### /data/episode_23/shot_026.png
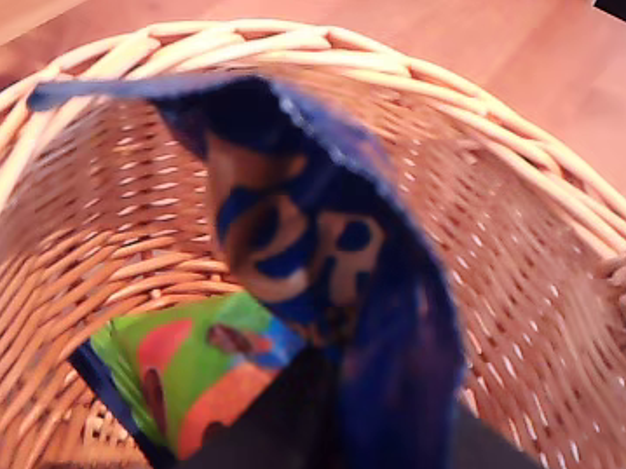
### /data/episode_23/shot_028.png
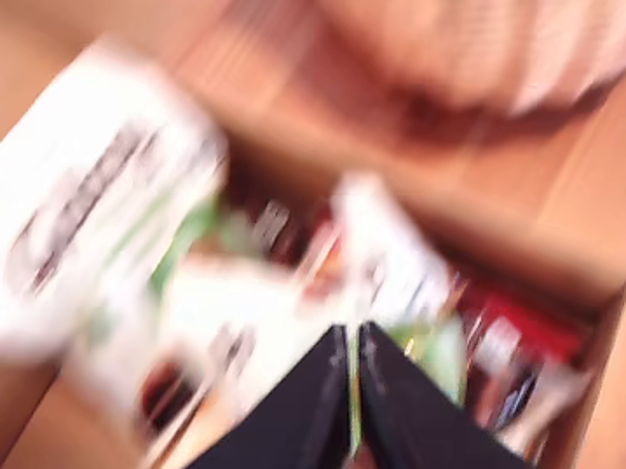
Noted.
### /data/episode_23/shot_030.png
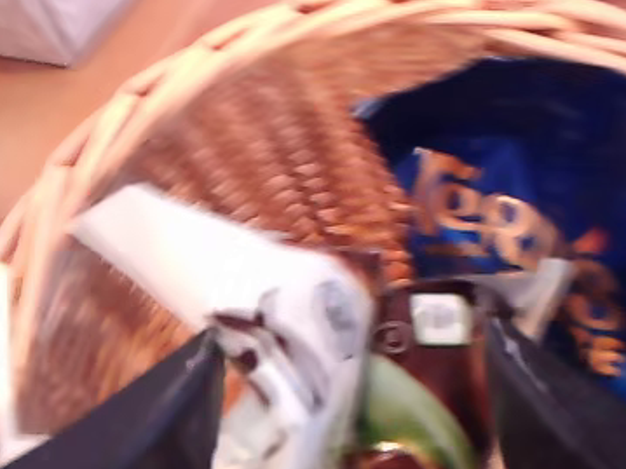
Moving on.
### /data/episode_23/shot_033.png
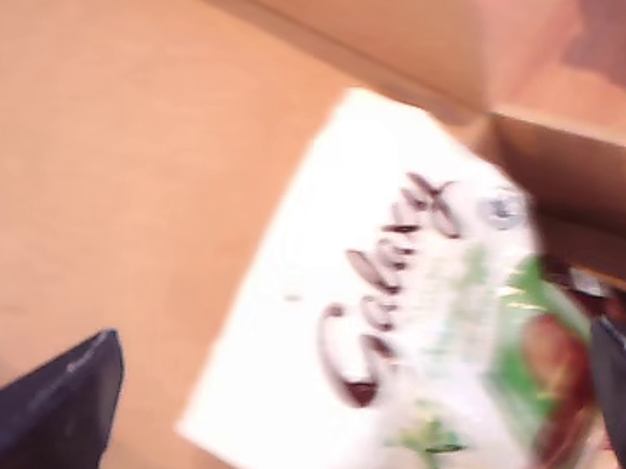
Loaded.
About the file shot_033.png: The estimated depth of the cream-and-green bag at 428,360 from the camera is 9 inches.
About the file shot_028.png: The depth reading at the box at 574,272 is 12 inches.
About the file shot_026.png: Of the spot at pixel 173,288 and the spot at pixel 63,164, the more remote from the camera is the spot at pixel 173,288.
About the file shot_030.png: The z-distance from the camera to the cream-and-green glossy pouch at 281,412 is 5 inches.
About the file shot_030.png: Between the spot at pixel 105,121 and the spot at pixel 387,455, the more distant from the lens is the spot at pixel 105,121.
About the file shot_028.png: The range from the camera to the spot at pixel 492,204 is 14 inches.
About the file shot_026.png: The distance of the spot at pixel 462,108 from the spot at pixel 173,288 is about 5 inches.
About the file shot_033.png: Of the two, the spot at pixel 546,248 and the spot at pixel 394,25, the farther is the spot at pixel 546,248.
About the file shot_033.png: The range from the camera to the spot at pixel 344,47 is 11 inches.
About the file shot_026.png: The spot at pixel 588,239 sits 8 inches from the camera.
